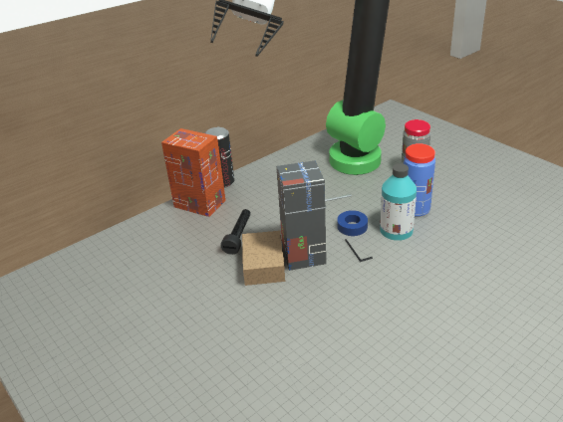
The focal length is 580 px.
Question: What's the z-distance of the box at (194, 171) from the camera?
Answer: It's 1201 mm away.

Question: Say the depth of the jar at (422, 174).
Answer: About 1147 mm.

Question: Straight-line distance, the surface at (63, 400) to the box at (194, 171)?
Answer: Looks like 492 mm.

Question: From the camera's point of view, which is nearer: the surface at (245, 194) or the surface at (63, 400)?
Answer: I'd say the surface at (63, 400).

Question: Depth of the bottle at (398, 204) from the viewer?
Answer: It's roughly 1104 mm from the lens.

Question: please estimate depth for the surface at (347, 133)
Answer: 1312 mm.

Question: Depth of the surface at (288, 262) from the viewer?
Answer: Somewhere near 1090 mm.

Question: Tell me the distance from the viewpoint to the surface at (469, 214).
Answer: Approximately 1210 mm.

